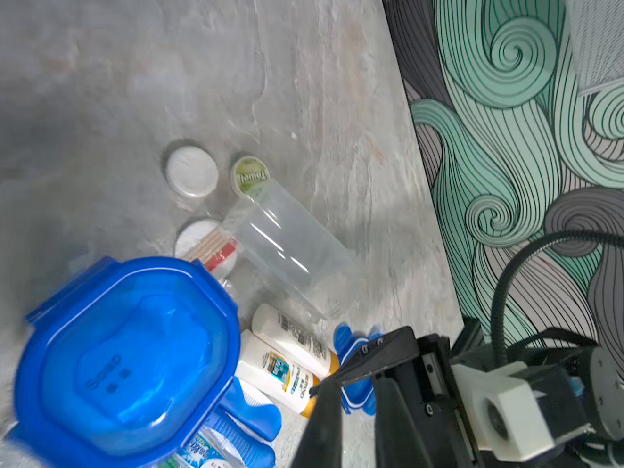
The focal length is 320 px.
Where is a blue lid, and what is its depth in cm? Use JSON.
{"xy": [128, 360], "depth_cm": 14.2}
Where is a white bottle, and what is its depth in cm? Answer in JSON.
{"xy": [266, 370], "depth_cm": 31.8}
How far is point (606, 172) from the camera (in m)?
0.550
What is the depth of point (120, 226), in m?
0.262
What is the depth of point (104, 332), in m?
0.137
